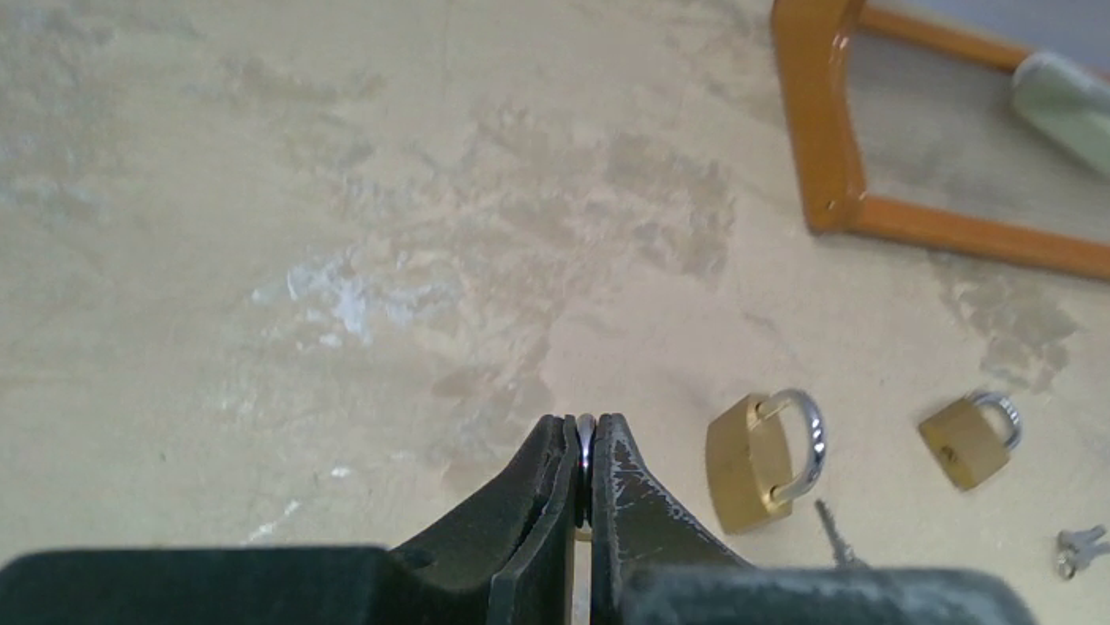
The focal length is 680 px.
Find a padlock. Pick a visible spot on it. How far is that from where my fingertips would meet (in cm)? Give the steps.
Where the fingertips would meet: at (587, 432), depth ≈ 14.8 cm
Padlock: at (755, 488), depth ≈ 25.3 cm
Forward = object depth - fingertip depth = 25.3 - 14.8 = 10.5 cm
Right of the fingertips ≈ 5.7 cm
Down from the fingertips ≈ 3.9 cm
Total distance = √(forward² + right² + down²) = √(10.5² + 5.7² + 3.9²) = 12.6 cm
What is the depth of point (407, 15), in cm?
35.8
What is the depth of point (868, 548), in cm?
29.7
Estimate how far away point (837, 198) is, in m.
0.351
